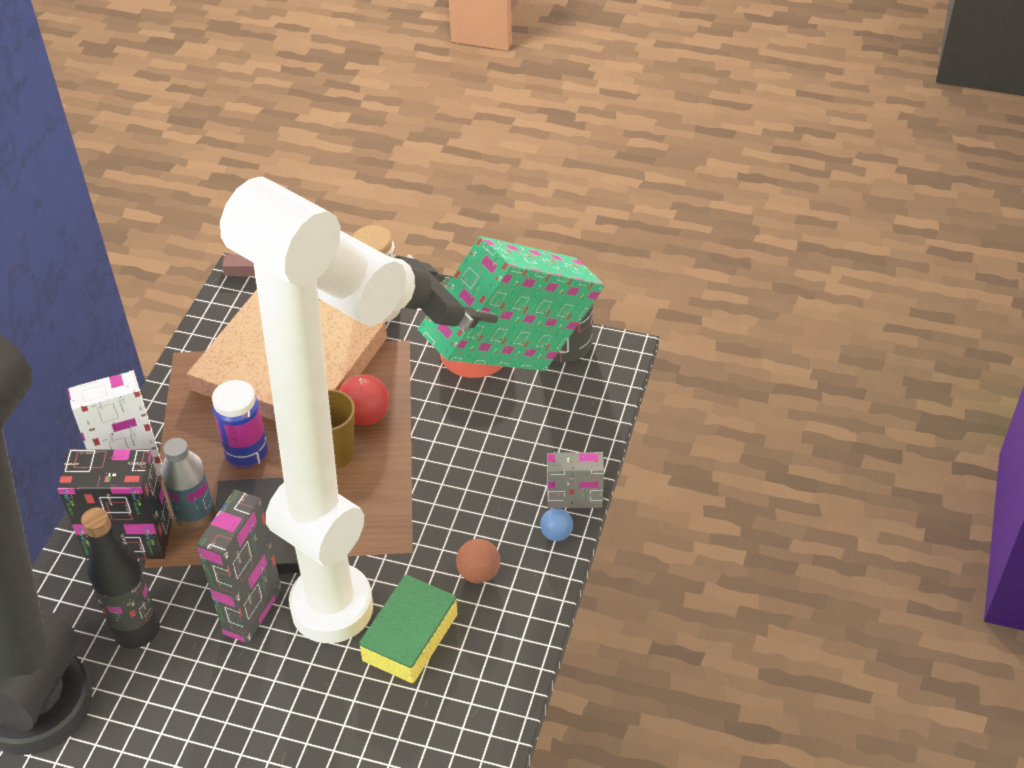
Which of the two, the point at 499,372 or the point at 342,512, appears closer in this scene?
the point at 342,512

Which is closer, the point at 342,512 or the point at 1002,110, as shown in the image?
the point at 342,512

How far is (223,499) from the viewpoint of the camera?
198.9 centimetres

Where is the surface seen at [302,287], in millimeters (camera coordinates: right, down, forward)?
(-206, -95, 1464)

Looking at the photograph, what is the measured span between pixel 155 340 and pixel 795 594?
1.405 m

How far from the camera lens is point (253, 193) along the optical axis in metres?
1.423

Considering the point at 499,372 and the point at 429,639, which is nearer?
the point at 429,639

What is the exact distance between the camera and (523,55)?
3.743 m

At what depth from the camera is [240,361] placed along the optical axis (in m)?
2.140

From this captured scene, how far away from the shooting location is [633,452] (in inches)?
113.13

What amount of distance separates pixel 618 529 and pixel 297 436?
1.239 metres

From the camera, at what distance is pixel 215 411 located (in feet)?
6.505

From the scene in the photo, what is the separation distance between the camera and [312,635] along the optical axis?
1.853 meters

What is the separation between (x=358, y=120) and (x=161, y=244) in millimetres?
592

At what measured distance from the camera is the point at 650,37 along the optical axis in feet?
12.415

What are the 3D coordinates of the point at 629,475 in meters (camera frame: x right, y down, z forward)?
(0.224, 0.174, 2.836)

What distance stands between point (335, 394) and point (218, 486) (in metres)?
0.199

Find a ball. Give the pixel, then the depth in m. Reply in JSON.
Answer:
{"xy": [478, 561], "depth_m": 1.879}
